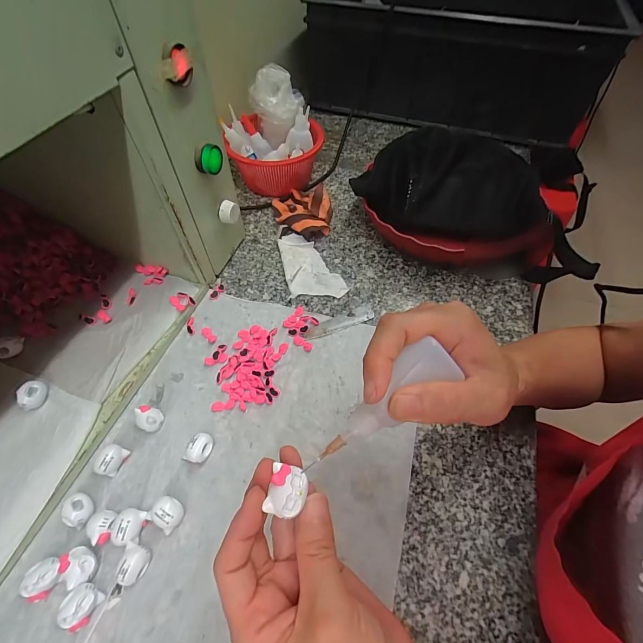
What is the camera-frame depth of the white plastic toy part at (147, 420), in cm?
32.2
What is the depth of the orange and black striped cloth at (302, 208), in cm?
49.0
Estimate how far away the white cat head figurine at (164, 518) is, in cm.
27.8
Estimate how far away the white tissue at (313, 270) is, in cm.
44.9
